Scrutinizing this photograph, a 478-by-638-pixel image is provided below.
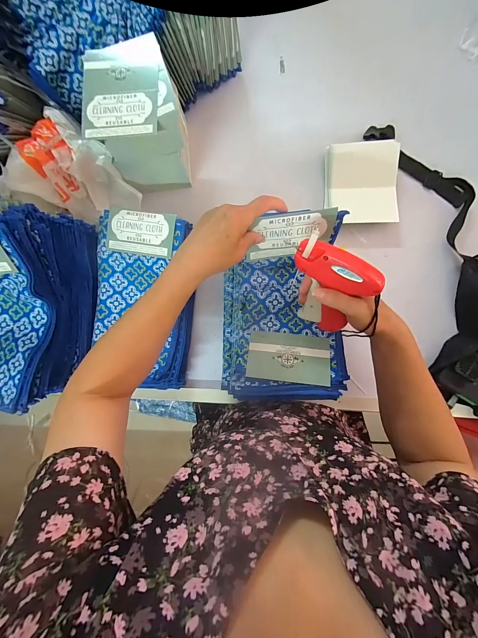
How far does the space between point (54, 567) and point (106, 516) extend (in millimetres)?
44

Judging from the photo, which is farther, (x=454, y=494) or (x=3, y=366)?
(x=3, y=366)

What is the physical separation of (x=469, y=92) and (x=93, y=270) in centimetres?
81.1

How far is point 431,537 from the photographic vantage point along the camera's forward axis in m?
0.194

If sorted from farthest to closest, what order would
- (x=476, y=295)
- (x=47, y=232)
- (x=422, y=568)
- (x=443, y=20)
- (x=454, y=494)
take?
(x=443, y=20) > (x=476, y=295) > (x=47, y=232) > (x=454, y=494) > (x=422, y=568)

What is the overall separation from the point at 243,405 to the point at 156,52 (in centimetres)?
58.4

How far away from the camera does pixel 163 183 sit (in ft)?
1.688

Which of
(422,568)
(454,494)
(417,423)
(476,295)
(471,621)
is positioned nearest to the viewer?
(471,621)

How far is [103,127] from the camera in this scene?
1.272ft

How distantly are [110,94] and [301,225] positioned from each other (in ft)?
1.179

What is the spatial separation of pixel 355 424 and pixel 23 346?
590 millimetres

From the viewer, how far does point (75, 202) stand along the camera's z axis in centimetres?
48.9

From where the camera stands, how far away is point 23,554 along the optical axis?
0.589 feet

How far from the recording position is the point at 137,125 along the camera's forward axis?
1.257 ft

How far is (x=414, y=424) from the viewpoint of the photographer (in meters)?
0.326

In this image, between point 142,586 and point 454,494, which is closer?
point 142,586

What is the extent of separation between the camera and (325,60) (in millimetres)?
542

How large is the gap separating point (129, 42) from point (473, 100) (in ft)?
2.109

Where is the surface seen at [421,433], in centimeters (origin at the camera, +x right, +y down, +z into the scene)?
(23.1, 14.5, 32.4)

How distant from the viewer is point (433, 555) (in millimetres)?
184

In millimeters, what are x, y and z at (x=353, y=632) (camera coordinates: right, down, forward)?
(66, 181, 148)

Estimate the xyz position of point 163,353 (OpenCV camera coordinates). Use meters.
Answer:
(-0.136, 0.062, 0.460)

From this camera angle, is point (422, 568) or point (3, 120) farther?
point (3, 120)
